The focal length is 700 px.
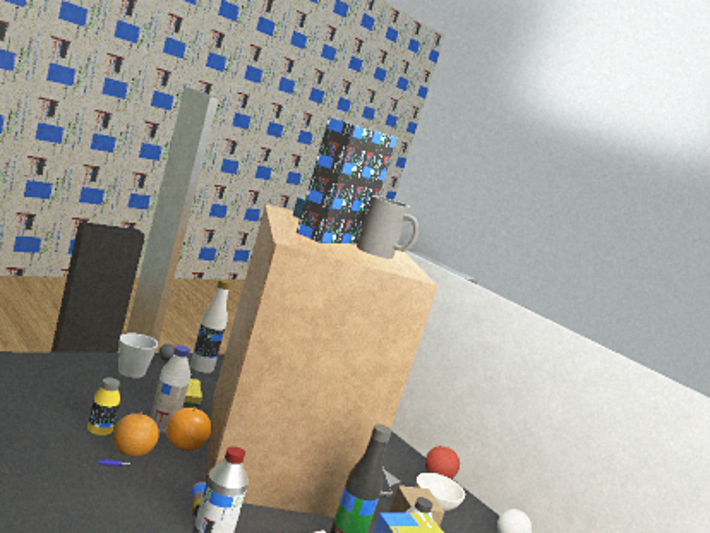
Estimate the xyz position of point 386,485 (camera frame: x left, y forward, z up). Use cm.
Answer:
(-6.5, 141.2, -44.9)

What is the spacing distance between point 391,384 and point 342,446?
14.3 cm

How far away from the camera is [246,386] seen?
1.174 m

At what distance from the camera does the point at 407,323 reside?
1193mm

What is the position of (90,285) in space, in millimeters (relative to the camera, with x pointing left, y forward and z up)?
(956, 2550, -70)

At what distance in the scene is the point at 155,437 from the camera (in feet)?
4.153

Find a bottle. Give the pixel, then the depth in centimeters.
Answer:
[361, 497], 112.4 centimeters

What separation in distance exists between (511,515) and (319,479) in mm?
392

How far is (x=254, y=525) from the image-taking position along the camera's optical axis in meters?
1.172

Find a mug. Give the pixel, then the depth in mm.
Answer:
(385,228), 1274 mm

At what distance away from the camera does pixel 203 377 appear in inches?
66.61

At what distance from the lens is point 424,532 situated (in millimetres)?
989

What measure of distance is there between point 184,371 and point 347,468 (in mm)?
378

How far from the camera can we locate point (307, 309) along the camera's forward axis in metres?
1.158

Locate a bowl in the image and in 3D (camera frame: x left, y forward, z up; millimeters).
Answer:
(441, 489), at (-182, 1451, -470)

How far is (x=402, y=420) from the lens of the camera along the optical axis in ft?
6.872
